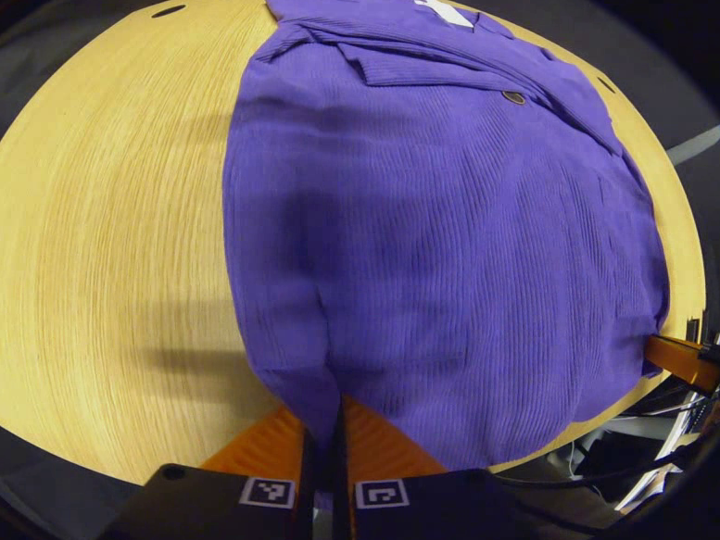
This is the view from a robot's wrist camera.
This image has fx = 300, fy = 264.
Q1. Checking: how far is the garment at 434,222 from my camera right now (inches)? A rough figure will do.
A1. 6

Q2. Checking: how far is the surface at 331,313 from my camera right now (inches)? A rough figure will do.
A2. 5

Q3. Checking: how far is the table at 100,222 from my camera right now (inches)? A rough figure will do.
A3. 5

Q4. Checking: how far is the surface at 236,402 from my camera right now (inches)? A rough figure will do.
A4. 5

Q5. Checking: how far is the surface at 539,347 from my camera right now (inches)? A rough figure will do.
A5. 6

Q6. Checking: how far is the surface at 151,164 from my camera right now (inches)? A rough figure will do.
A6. 5

